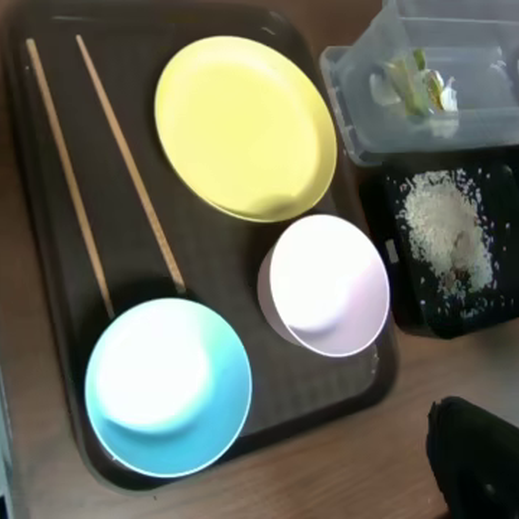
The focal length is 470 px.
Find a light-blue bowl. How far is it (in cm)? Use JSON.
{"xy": [166, 374], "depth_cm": 36.7}
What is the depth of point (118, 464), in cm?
34.2
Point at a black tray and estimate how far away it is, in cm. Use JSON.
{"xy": [310, 388], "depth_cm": 41.4}
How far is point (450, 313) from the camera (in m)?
0.498
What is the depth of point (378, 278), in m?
0.418
